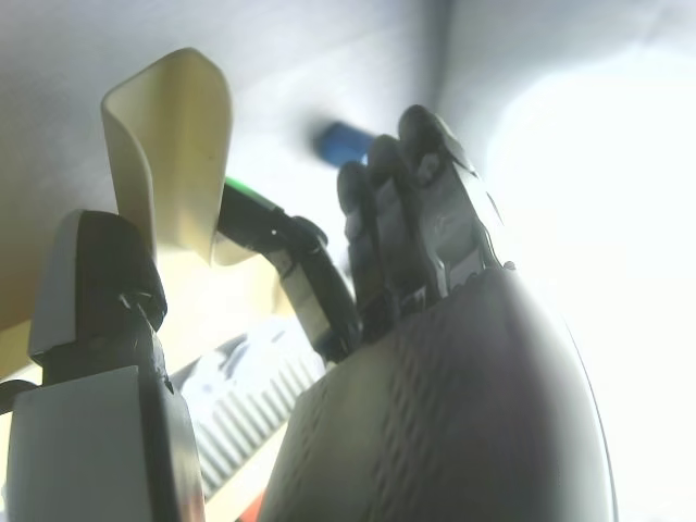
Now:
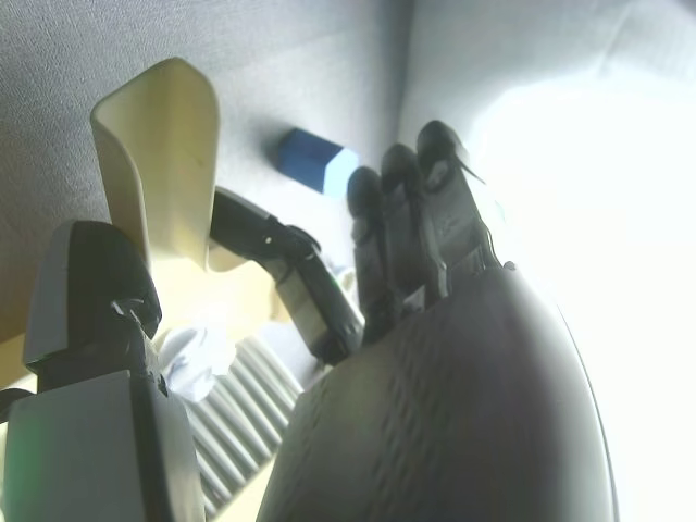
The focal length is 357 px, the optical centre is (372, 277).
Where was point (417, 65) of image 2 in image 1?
[454, 58]
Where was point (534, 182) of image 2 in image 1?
[569, 169]
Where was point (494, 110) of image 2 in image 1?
[529, 99]
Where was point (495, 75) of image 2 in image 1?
[530, 65]
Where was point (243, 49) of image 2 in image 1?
[294, 51]
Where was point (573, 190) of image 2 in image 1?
[609, 177]
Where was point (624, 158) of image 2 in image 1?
[660, 143]
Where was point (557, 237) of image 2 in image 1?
[593, 225]
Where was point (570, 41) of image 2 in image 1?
[603, 30]
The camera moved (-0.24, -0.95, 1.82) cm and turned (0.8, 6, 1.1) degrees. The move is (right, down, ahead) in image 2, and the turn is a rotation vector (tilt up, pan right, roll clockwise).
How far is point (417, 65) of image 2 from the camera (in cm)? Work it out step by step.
Match in image 1: (454, 58)
Lens distortion: small
With the camera's turn undone = (454, 58) rotated by (-0.8, -6, -1.1) degrees = (411, 67)
Shift in x = 411 - 417 = -6 px, too small to triangulate
Depth ≈ 27.2 cm
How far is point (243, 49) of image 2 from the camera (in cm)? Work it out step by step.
Match in image 1: (294, 51)
Lens distortion: small
With the camera's turn undone = (294, 51) rotated by (-0.8, -6, -1.1) degrees = (250, 53)
Shift in x = 250 - 243 = 7 px, too small to triangulate
Depth ≈ 16.0 cm
